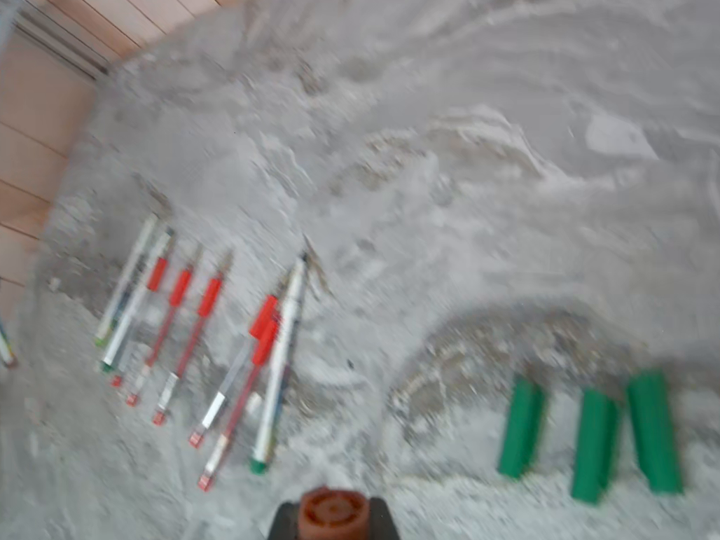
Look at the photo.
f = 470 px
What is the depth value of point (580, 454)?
I'd say 21 cm.
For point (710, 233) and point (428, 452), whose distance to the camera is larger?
Probably point (428, 452).
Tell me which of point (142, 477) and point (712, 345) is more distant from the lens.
Point (142, 477), by depth.
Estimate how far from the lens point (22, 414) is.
Around 54 cm.
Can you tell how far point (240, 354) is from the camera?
36 cm or so.
